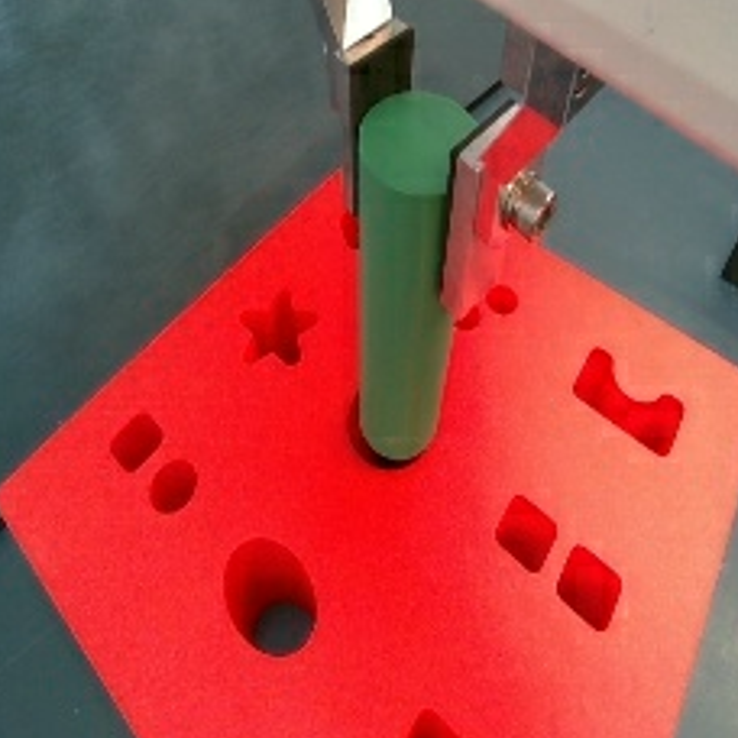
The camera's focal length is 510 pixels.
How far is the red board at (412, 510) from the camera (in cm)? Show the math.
Real span ~ 25.1 cm
Edge pixels: (77, 415), (709, 595)
Apparent span = sqrt((709 - 77)**2 + (595 - 415)**2) = 657 px
Distance from the camera = focal length * real span / apparent span = 510 * 25.1 / 657 = 19.5 cm
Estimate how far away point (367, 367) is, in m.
0.168
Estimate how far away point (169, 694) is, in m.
0.161
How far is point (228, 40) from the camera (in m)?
0.307
